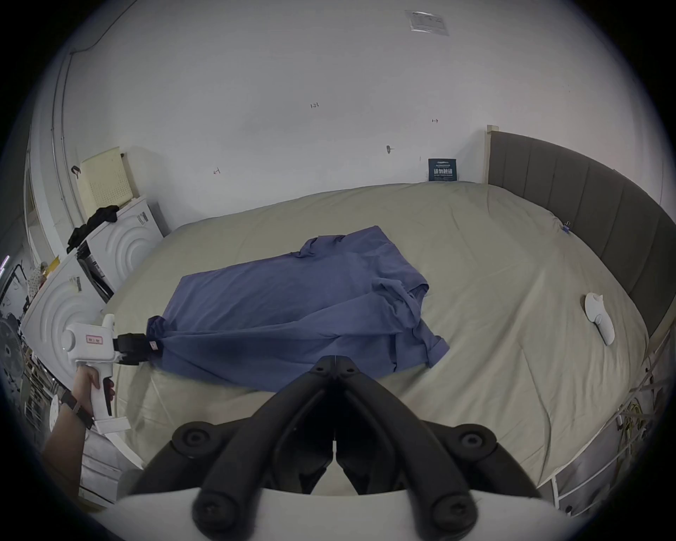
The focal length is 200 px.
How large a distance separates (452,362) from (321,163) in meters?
1.034

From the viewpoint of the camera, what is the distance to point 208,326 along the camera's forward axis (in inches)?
13.97

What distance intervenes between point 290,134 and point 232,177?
0.428m

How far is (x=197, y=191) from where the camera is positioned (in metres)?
1.029

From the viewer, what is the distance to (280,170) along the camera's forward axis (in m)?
0.979

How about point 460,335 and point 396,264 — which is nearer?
point 460,335

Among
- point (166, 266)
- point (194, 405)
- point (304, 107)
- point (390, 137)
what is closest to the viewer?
point (194, 405)

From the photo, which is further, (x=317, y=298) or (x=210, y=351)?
(x=317, y=298)

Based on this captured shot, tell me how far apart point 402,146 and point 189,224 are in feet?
4.552

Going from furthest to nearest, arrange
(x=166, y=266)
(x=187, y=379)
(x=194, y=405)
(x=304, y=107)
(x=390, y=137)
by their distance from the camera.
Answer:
(x=390, y=137) → (x=304, y=107) → (x=166, y=266) → (x=187, y=379) → (x=194, y=405)

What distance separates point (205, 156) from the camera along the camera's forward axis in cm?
89.6

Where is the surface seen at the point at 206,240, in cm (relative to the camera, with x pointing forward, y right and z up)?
(75.4, -58.2, 13.4)

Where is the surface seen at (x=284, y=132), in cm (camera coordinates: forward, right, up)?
(85.0, -27.8, 71.6)

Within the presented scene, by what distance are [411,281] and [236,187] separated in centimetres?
112.7

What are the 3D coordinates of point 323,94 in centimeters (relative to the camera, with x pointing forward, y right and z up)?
(73.3, -7.1, 86.5)

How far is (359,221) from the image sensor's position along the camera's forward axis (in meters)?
0.628

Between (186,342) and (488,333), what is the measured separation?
52.4 centimetres

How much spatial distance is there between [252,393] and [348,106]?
3.737ft

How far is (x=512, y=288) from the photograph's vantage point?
0.307m

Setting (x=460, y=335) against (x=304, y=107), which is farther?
(x=304, y=107)

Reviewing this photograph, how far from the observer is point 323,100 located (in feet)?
2.466

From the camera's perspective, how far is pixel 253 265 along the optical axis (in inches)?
20.15

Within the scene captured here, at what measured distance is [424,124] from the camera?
2.627 ft
